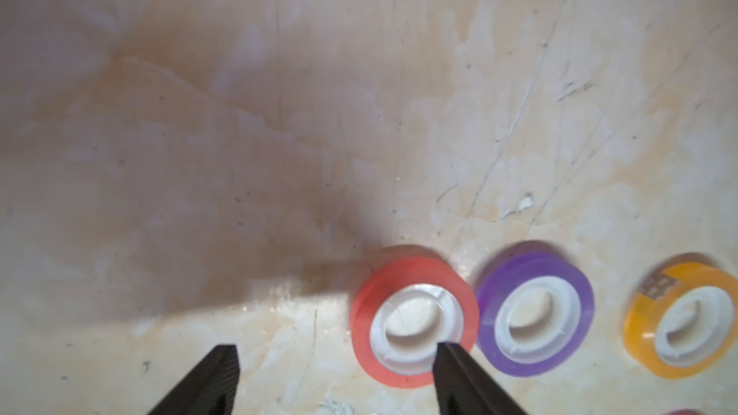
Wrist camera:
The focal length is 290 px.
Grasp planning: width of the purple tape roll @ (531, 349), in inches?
2.0 inches.
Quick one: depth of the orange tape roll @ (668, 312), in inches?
5.2 inches.
